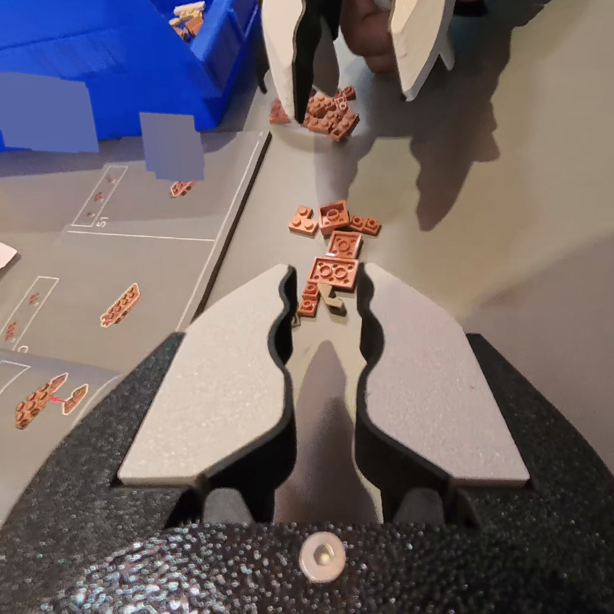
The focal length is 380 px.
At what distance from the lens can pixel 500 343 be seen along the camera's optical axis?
15.6 centimetres

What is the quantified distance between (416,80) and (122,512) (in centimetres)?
15.8

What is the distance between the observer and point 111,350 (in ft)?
0.669

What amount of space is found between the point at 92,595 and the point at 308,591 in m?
0.026

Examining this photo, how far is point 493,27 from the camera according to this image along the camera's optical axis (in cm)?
25.0

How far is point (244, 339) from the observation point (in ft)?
0.304

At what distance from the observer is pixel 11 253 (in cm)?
26.7

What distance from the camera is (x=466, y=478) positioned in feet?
0.201

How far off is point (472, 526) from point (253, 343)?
0.187ft

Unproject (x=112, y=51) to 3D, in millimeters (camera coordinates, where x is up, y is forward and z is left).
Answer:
(152, 229, 115)

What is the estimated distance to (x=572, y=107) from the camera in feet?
0.662

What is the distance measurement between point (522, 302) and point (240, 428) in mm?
142

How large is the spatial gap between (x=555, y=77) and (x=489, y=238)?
124mm

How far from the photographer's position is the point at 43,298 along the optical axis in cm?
23.7

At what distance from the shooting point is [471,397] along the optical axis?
0.246ft

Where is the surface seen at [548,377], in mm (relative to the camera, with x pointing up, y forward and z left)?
(-28, 145, -97)

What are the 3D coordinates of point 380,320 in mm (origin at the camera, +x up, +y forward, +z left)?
(-3, 97, -19)
